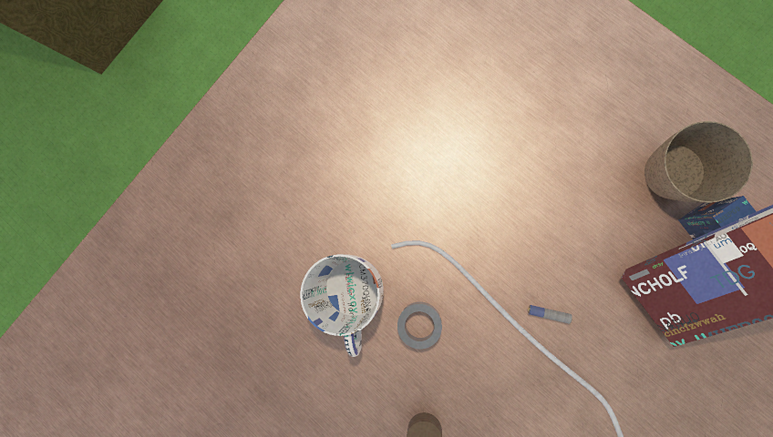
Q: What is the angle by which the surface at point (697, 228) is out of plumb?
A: 0 deg
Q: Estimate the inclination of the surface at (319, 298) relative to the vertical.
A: 7 deg
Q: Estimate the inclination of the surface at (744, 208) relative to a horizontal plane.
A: 0 deg
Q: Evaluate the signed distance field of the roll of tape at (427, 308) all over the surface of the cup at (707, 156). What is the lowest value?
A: 25.9cm
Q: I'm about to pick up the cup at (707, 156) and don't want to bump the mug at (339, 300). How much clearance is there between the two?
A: 29.2cm
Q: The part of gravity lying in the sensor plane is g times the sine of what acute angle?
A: 7 deg
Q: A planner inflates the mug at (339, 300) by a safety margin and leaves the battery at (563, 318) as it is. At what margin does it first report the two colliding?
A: 15.7cm
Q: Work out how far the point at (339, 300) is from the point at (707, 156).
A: 42.1cm
